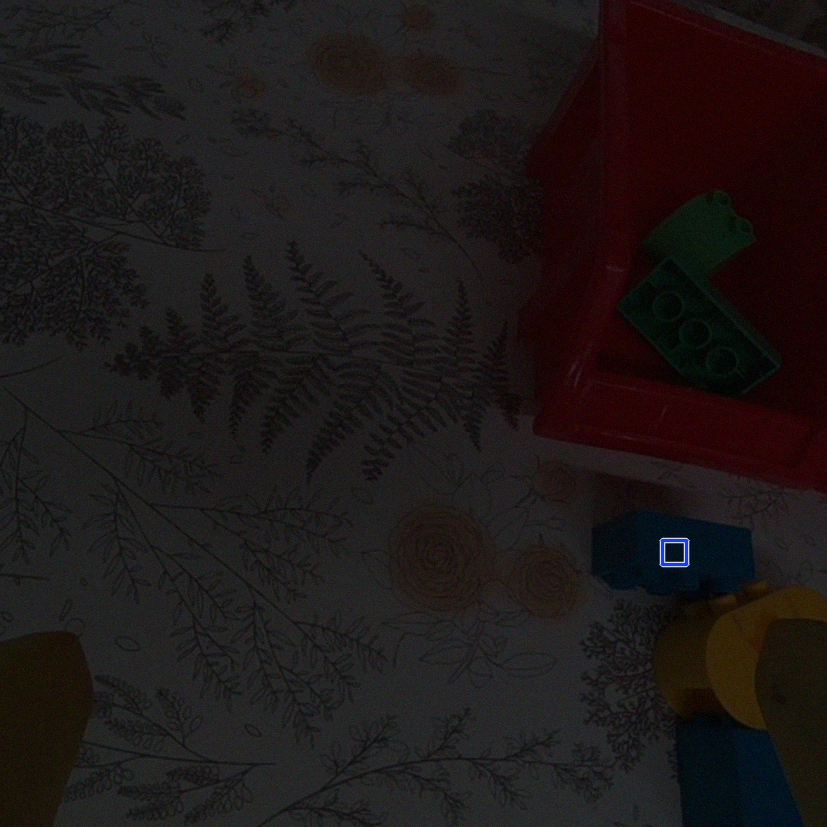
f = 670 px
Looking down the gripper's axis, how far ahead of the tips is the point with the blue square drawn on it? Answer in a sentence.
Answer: The point with the blue square drawn on it: 4.7 in.
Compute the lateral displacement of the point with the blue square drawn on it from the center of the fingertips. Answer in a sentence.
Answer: That's 3.6 in to the right.
